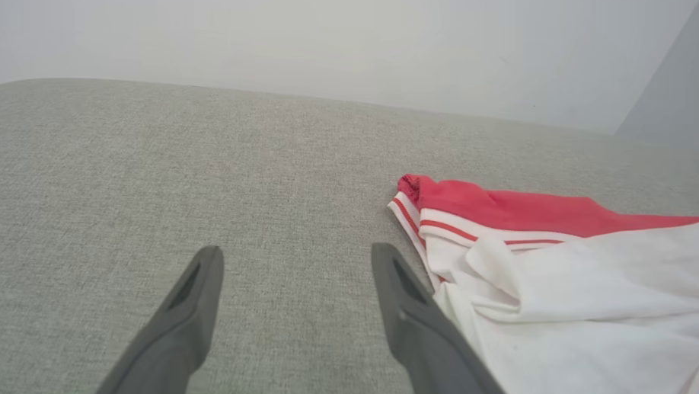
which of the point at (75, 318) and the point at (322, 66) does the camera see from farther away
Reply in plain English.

That's the point at (322, 66).

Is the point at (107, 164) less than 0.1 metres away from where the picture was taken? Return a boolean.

false

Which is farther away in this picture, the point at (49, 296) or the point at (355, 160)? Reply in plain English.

The point at (355, 160) is the more distant one.

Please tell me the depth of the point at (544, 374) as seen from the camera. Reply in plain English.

Looks like 0.163 metres.

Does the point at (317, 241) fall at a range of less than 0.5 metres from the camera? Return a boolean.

true

